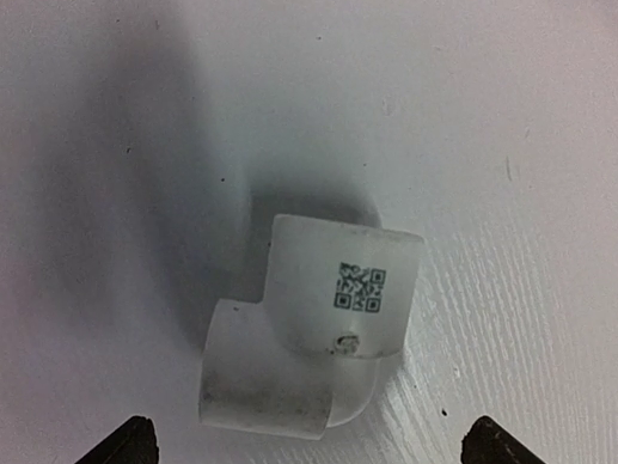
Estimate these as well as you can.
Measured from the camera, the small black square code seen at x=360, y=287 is 8.8 cm away.
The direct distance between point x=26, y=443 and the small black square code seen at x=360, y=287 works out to 13.3 cm.
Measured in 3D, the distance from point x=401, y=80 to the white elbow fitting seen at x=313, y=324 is 8.2 cm.
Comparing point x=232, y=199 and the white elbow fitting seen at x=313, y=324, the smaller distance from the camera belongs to the white elbow fitting seen at x=313, y=324.
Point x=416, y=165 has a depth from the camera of 12.4 cm.
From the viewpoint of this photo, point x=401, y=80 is 12.2 cm away.
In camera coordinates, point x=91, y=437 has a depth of 11.3 cm.
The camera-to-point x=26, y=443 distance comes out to 11.0 cm.
